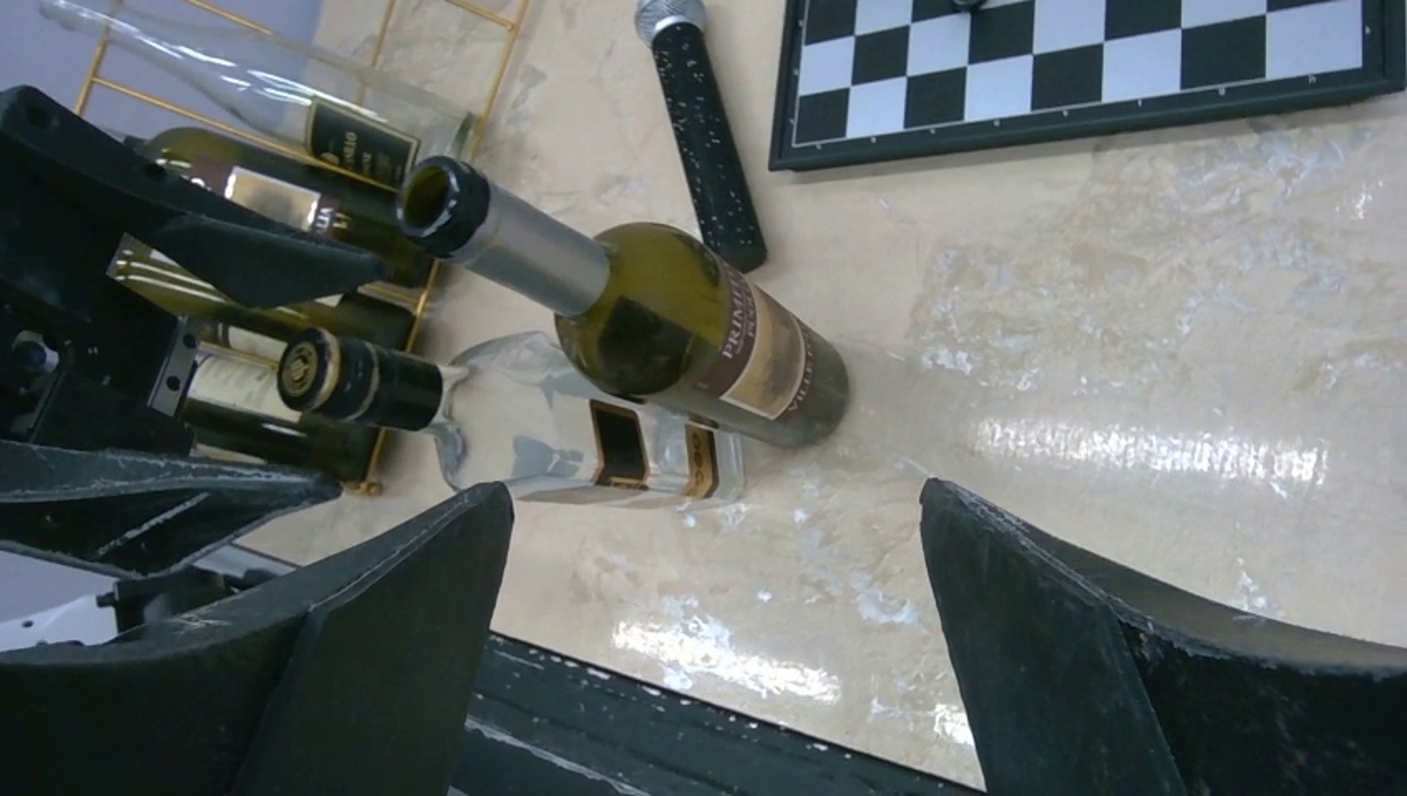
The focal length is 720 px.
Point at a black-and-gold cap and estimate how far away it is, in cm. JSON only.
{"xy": [349, 380], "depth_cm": 23.6}
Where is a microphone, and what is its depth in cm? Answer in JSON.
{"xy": [666, 42], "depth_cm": 50.5}
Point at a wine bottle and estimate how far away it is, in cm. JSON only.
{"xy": [676, 335], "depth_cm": 27.7}
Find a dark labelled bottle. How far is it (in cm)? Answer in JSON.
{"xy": [309, 198], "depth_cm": 54.6}
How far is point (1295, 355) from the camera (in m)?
0.342
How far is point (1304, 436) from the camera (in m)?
0.334
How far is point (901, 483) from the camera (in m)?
0.417
